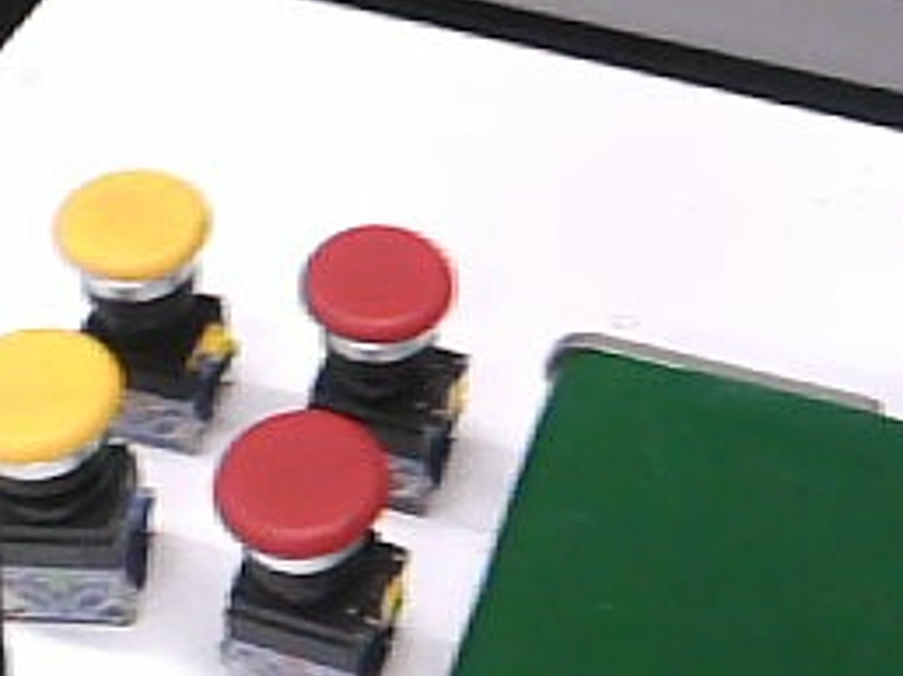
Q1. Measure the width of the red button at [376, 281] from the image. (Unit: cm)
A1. 3.5 centimetres

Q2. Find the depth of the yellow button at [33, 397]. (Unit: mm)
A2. 381 millimetres

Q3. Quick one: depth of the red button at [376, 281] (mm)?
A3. 415 millimetres

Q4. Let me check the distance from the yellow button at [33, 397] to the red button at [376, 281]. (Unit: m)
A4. 0.082 metres

